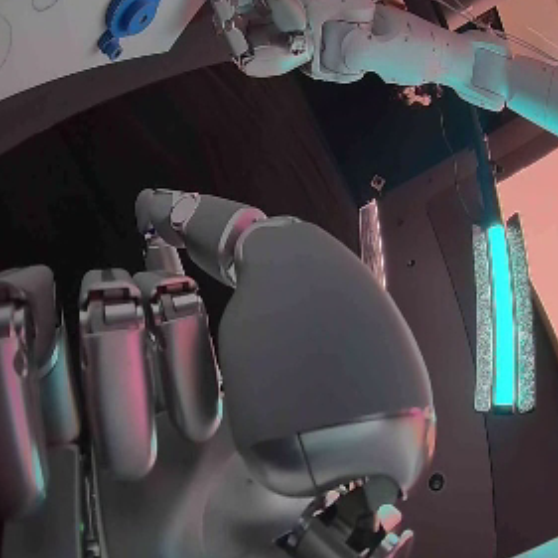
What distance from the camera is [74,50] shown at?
15.8cm

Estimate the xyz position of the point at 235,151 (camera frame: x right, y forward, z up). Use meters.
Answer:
(-0.243, 1.466, 0.592)

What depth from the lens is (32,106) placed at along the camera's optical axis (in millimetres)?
167

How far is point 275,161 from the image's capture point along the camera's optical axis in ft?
6.22

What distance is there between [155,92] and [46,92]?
100.1 cm

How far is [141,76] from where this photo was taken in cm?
33.3

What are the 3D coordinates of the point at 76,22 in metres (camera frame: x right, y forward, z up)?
(-0.160, 0.134, 0.169)

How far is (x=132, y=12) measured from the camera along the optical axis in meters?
0.17

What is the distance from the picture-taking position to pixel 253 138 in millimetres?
1676

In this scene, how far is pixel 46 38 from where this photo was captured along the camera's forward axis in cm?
11.8

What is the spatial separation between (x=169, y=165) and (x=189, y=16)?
2.623 ft

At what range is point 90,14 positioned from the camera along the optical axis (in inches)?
5.51

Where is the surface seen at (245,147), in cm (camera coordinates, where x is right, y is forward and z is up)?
(-19.7, 157.0, 65.2)

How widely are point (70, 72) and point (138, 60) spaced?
13.4cm

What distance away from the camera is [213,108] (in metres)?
1.34
